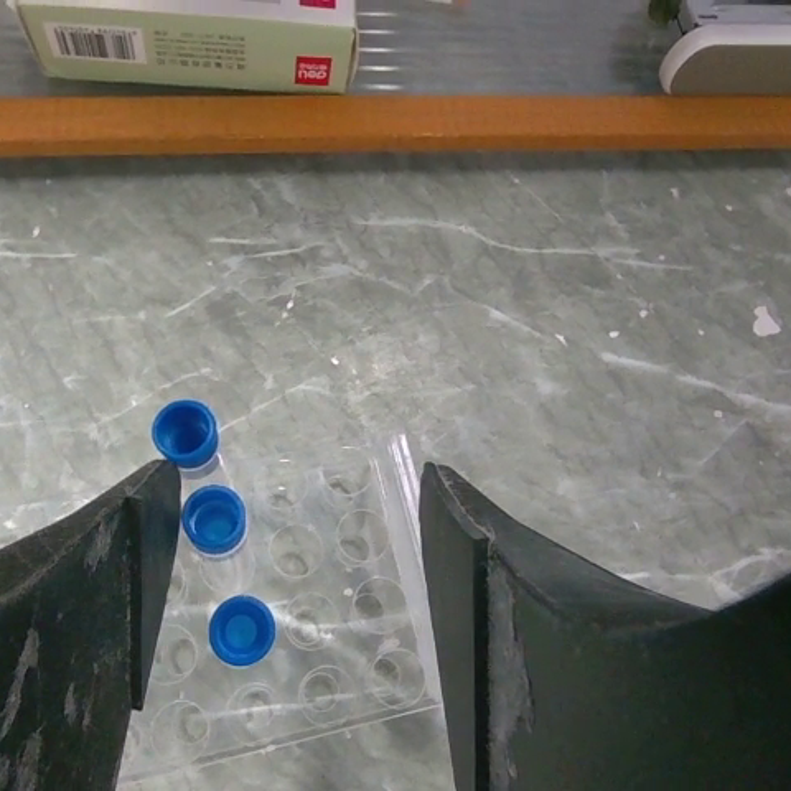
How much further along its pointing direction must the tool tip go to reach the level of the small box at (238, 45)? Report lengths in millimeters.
168mm
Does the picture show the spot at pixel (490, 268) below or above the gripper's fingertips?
Above
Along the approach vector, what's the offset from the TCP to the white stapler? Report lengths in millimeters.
184mm
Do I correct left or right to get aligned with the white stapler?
Right
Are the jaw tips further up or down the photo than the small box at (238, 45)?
Down
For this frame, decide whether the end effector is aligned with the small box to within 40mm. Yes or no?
Yes
